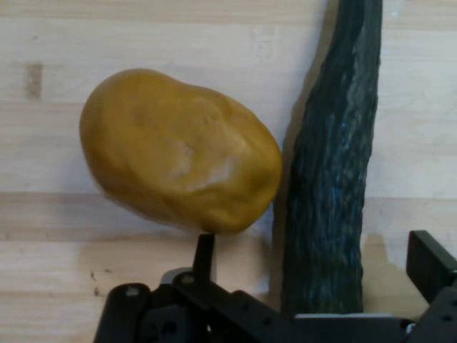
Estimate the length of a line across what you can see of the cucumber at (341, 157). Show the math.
Actual size ~ 3.4 cm
Edge pixels: (294, 154), (369, 159)
Size in the image = sqrt((369 - 294)**2 + (159 - 154)**2) = 75 px
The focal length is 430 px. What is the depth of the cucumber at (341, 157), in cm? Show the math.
Depth = focal length * actual size / size in the image = 430 * 3.4 / 75 = 19.5 cm
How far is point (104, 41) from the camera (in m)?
0.238
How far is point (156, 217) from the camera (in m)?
0.178
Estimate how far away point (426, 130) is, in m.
0.234
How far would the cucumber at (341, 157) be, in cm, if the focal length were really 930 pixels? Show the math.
Depth = focal length * actual size / size in the image = 930 * 3.4 / 75 = 42.2 cm
